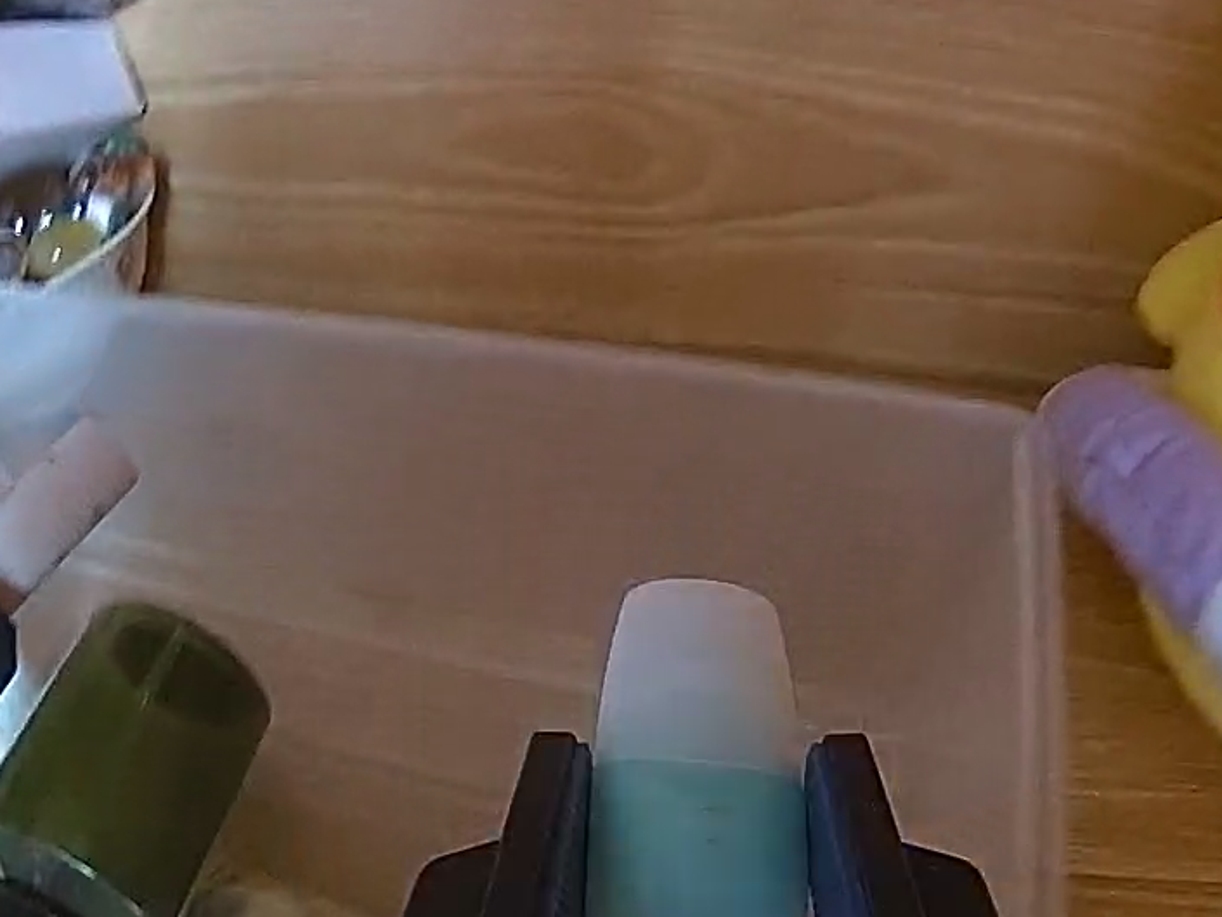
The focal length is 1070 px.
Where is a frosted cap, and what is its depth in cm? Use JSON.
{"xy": [692, 683], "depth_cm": 12.4}
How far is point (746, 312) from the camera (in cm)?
30.5
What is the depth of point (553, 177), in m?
0.288
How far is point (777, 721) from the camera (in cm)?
12.3
